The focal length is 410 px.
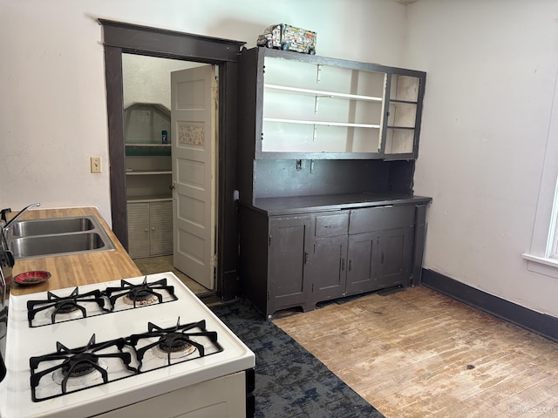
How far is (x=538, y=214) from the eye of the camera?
10.0 feet

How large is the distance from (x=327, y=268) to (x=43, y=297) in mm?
2362

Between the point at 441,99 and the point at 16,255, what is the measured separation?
138 inches

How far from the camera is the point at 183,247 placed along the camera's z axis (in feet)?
13.1

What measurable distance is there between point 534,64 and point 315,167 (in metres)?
1.88

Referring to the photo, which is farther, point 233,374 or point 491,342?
point 491,342

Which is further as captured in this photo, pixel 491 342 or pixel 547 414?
pixel 491 342

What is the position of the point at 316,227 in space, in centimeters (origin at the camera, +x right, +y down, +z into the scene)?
(31, 15, 329)

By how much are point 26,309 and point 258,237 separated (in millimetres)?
2020

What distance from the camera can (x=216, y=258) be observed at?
3.54m

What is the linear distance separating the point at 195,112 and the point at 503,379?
119 inches

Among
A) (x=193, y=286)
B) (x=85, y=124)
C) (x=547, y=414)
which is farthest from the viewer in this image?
(x=193, y=286)

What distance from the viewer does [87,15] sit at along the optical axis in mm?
2684

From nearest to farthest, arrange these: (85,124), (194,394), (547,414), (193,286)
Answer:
1. (194,394)
2. (547,414)
3. (85,124)
4. (193,286)

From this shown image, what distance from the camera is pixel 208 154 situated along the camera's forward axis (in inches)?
135

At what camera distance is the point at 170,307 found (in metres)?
1.36

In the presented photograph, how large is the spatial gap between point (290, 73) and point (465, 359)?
2.58 m

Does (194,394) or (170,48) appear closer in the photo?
(194,394)

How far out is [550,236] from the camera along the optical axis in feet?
9.89

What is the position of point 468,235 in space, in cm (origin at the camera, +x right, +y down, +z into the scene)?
(168, 24, 359)

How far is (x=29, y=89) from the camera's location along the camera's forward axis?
260 centimetres

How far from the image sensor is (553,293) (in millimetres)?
3004

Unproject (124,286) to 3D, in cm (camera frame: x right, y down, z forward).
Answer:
(-57, 28, 150)
